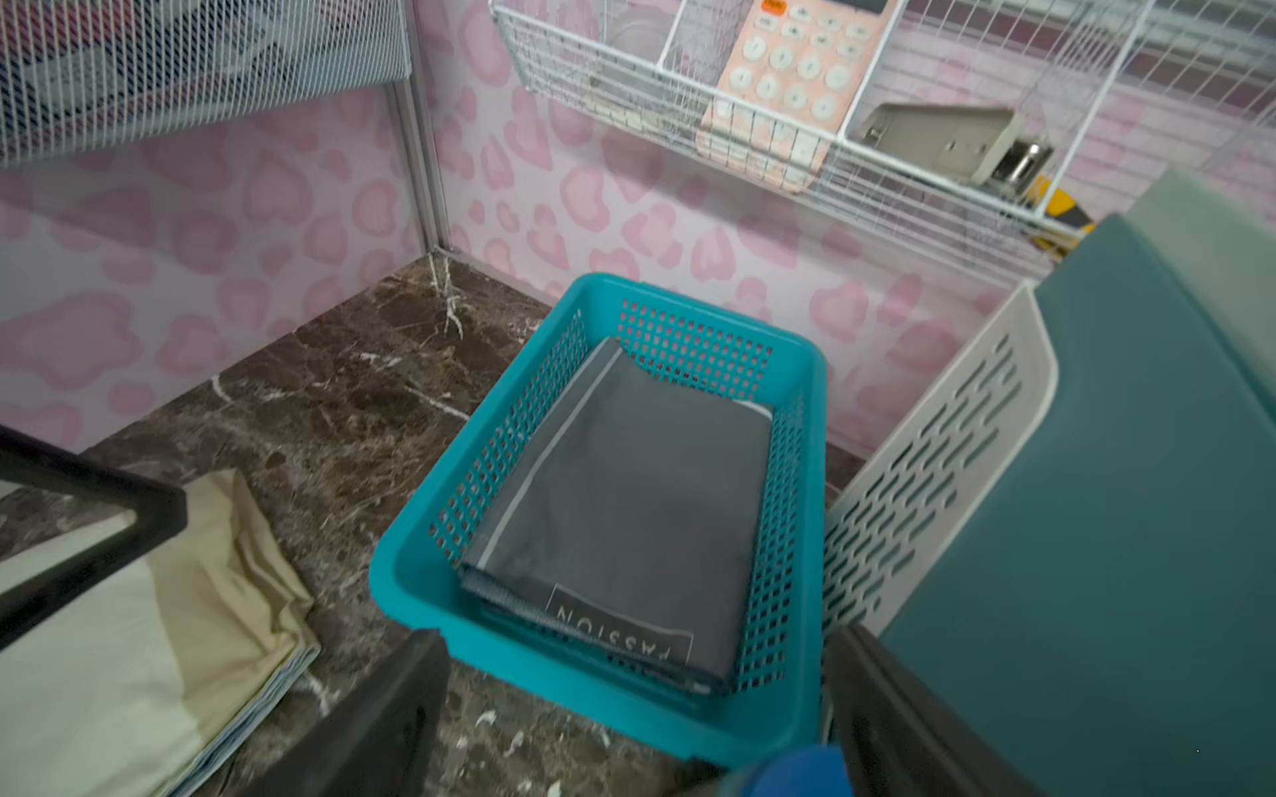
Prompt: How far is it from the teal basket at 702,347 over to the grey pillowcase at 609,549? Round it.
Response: about 0.23 meters

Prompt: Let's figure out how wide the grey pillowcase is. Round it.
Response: about 0.21 meters

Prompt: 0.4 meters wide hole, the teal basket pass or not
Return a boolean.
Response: true

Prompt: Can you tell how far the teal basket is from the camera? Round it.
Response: about 0.48 meters

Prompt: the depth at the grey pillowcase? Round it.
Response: about 0.36 meters

